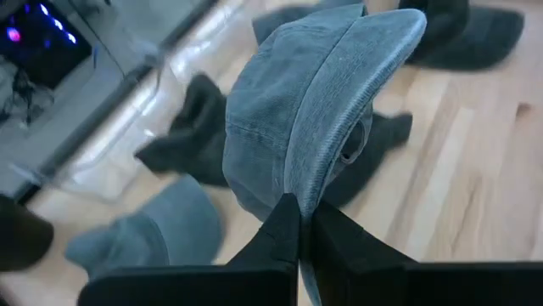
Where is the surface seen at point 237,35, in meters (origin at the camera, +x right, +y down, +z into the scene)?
(-0.078, -0.261, 0.594)

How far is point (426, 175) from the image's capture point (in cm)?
37.9

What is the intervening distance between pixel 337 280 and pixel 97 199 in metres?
0.521

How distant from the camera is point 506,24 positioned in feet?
1.373

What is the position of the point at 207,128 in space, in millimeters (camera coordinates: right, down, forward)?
(-102, -41, 423)

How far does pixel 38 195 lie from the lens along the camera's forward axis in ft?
1.635

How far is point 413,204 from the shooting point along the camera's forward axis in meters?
0.369

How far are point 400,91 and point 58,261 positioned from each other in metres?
0.616

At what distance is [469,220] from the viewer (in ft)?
1.139

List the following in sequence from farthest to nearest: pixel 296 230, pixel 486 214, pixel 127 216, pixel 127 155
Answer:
1. pixel 127 155
2. pixel 127 216
3. pixel 486 214
4. pixel 296 230

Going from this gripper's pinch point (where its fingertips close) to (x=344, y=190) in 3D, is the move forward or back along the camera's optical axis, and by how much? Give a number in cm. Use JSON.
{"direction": "forward", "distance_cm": 25.6}

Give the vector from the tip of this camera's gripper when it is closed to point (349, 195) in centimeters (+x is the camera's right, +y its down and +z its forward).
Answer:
(9.1, 3.5, 25.9)

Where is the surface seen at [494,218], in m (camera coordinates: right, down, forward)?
(0.278, 0.078, 0.343)

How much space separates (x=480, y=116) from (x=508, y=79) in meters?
0.084

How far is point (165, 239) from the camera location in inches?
14.41

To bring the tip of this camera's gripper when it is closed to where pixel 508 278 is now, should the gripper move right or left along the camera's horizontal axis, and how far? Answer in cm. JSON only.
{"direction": "right", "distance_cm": 1.9}

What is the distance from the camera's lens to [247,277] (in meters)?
0.034

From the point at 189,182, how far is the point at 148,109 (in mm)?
220

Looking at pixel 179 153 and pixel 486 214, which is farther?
pixel 179 153

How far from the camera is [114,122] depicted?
54.5 centimetres

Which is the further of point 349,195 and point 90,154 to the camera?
point 90,154

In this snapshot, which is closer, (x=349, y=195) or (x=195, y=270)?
(x=195, y=270)

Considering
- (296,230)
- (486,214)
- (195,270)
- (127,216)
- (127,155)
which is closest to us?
(195,270)

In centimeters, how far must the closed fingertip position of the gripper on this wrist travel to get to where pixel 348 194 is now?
27.5

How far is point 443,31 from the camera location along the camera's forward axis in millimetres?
430

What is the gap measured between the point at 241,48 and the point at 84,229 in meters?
0.443

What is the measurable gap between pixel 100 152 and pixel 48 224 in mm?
146
